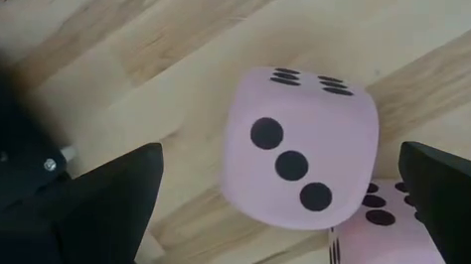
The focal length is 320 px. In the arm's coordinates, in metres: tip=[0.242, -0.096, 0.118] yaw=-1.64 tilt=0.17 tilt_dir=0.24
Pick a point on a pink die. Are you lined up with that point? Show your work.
Pink die: pixel (301, 135)
Where the gripper would land: (282, 119)
Offset right in the image ≈ 0.010 m
Offset up in the image ≈ -0.008 m
Image right, in the arm's axes = (cos(yaw), sin(yaw)) = (cos(-1.64), sin(-1.64)) = (-0.069, -0.998)
Image up, in the arm's axes = (-sin(yaw), cos(yaw)) = (0.998, -0.069)
Move = offset right * image right + offset up * image up = 0.010 * (-0.069, -0.998) + (-0.008) * (0.998, -0.069) = (-0.009, -0.009) m
New position = tip + move = (0.242, -0.096) + (-0.009, -0.009) = (0.233, -0.105) m
Length of the move = sqrt((-0.009)^2 + (-0.009)^2) = 0.013 m
Lined up (within 0.02 m)? 0.013 < 0.02, so yes
